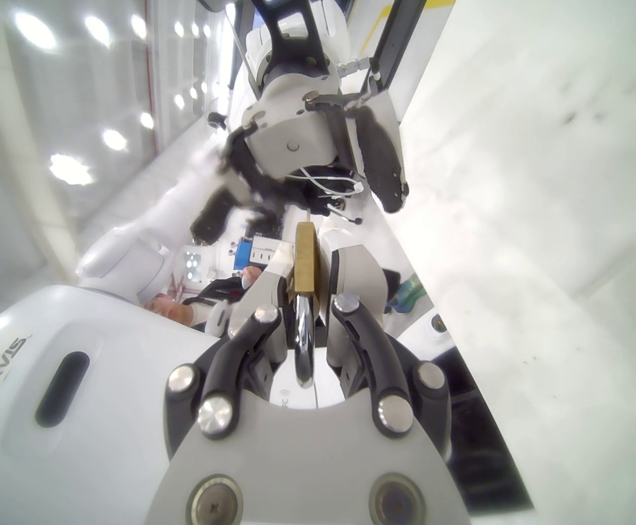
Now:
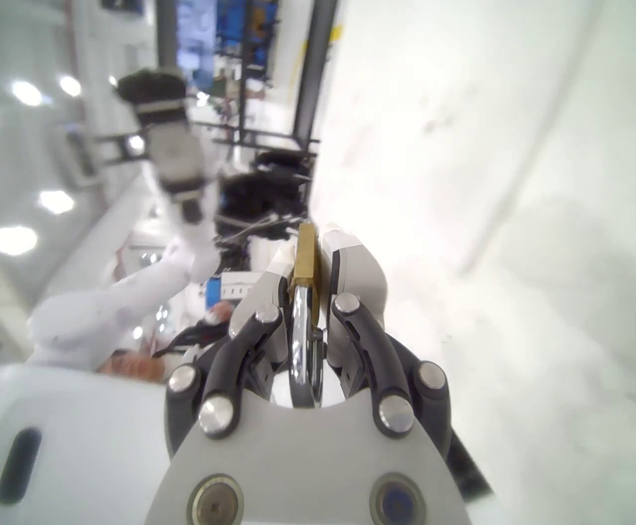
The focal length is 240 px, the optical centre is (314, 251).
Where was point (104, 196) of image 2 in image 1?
[157, 141]
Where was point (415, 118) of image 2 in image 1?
[546, 106]
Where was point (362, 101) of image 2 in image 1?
[472, 76]
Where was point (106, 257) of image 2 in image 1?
[151, 201]
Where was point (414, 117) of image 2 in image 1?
[545, 105]
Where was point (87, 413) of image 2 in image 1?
[137, 350]
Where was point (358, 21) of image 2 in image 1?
out of view
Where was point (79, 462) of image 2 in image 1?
[124, 397]
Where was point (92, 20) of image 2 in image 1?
out of view
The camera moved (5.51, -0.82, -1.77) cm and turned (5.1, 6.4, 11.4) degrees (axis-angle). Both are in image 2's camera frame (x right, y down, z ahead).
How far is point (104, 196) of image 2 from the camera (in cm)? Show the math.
Match in image 1: (157, 141)
Lens distortion: too large to triangulate
Depth ≈ 442.2 cm
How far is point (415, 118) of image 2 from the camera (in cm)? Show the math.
Match in image 1: (546, 106)
Lens distortion: too large to triangulate
Depth ≈ 26.4 cm
